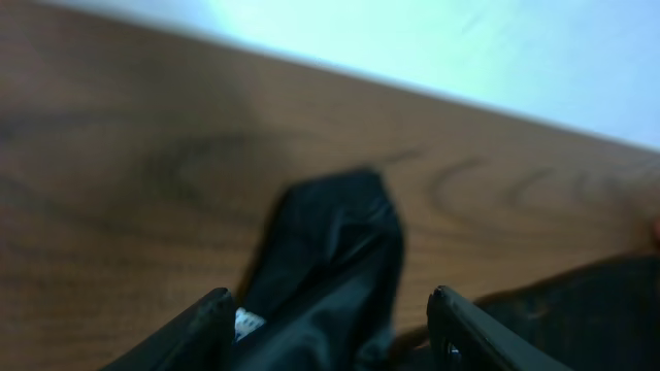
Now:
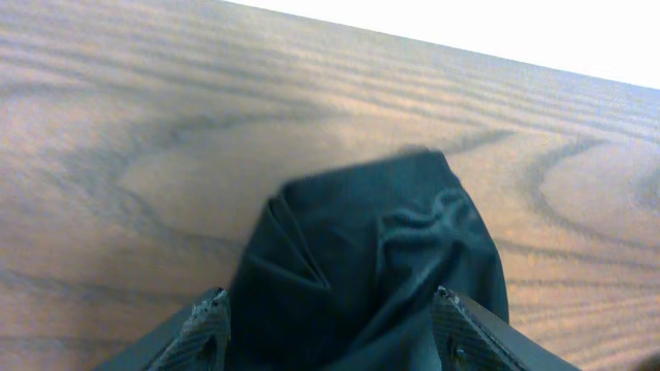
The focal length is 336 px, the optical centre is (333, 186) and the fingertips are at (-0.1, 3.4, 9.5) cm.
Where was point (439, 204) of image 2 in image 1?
[375, 205]
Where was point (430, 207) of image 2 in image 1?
[368, 207]
